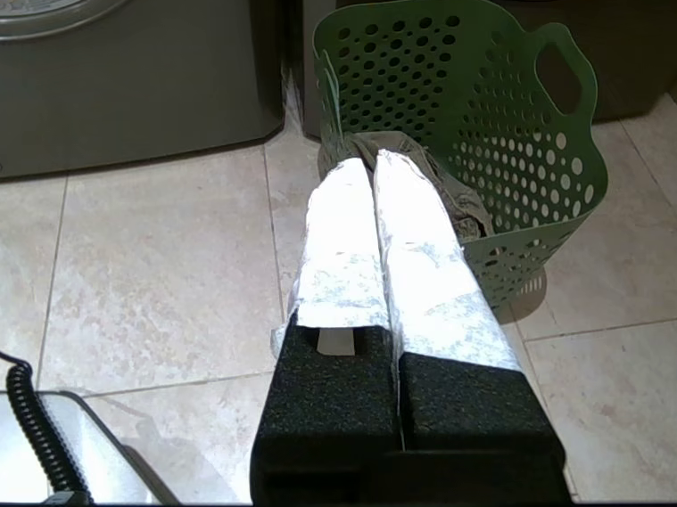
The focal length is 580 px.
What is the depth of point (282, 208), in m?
0.975
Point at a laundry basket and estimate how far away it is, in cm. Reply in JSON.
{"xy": [425, 60], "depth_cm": 87.2}
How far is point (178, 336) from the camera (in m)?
0.835
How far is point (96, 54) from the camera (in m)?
0.814
